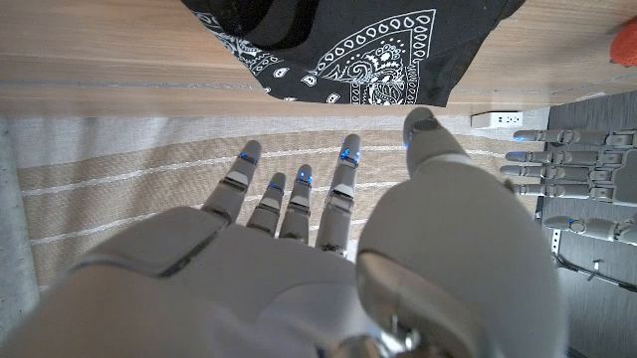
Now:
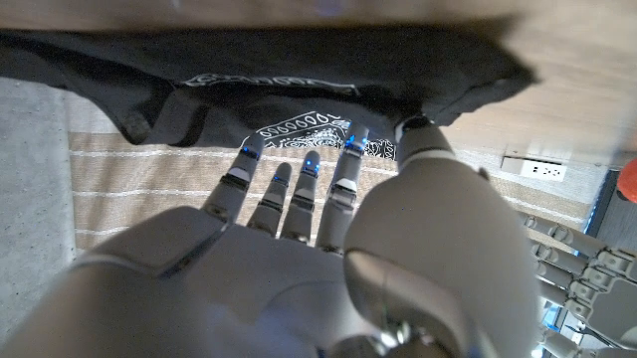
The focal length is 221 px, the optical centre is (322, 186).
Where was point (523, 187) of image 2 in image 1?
[491, 140]
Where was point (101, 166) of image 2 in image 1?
[66, 202]
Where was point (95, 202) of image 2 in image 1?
[62, 247]
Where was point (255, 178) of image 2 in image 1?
[253, 180]
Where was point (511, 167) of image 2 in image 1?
[480, 122]
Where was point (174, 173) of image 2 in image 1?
[160, 192]
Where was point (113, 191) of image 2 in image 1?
[86, 228]
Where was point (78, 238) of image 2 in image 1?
[43, 297]
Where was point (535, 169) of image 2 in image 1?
[500, 119]
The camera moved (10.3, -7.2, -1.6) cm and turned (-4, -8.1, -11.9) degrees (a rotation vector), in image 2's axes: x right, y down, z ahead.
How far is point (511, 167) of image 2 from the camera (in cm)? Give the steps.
Same point in image 1: (480, 122)
Lens distortion: small
Corrected for the turn = (480, 122) rotated by (4, 8.1, 11.9) degrees = (550, 138)
Disparity in x = 550 - 511 = 39 px
Pixels from centre = 550 - 322 = 228 px
Depth = (focal length · move right - pixels from centre · move ahead) / disparity = (221 · 10.3 - 228 · (-1.6)) / 39 = (2276.3 - (-364.8)) / 39 = 2641.1 / 39 = 67.7 cm
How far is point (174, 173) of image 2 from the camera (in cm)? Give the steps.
Same point in image 1: (160, 192)
Lens distortion: small
Corrected for the turn = (160, 192) rotated by (4, 8.1, 11.9) degrees = (206, 149)
Disparity in x = 206 - 174 = 32 px
Pixels from centre = 206 - 322 = -116 px
Depth = (focal length · move right - pixels from centre · move ahead) / disparity = (221 · 10.3 - (-116) · (-1.6)) / 32 = (2276.3 - 185.6) / 32 = 2090.7 / 32 = 65.3 cm
